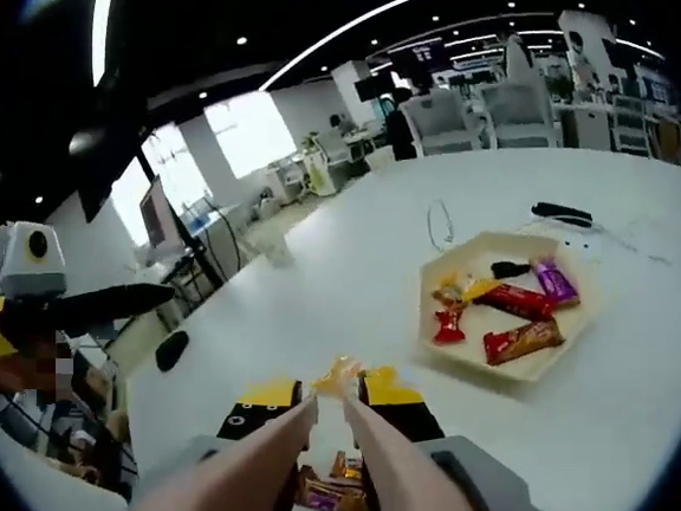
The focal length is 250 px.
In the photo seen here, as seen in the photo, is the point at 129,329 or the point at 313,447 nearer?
the point at 313,447

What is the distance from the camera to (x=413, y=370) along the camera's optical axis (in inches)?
8.53

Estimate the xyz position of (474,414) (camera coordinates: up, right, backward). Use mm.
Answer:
(-128, 112, -153)

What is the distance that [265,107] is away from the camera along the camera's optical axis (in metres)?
4.585

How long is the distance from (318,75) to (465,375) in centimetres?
663.0

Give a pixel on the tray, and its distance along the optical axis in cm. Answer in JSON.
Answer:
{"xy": [504, 373], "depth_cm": 15.1}

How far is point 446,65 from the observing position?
5.738 ft

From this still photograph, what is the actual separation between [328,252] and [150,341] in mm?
2896

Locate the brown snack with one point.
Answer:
(332, 491)

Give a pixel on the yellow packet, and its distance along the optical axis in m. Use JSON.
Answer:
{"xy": [336, 375], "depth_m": 0.229}

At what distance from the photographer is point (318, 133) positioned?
11.424 feet

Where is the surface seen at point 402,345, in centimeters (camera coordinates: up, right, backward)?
(-9.6, 6.7, -24.9)

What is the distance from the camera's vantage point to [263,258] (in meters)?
0.634

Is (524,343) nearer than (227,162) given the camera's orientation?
Yes

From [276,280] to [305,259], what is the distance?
7.6cm

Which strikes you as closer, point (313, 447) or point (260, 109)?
point (313, 447)

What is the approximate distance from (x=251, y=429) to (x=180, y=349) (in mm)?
459

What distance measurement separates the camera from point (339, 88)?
5.085m

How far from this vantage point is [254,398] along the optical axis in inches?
3.01

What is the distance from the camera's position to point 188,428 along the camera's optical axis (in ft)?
0.748
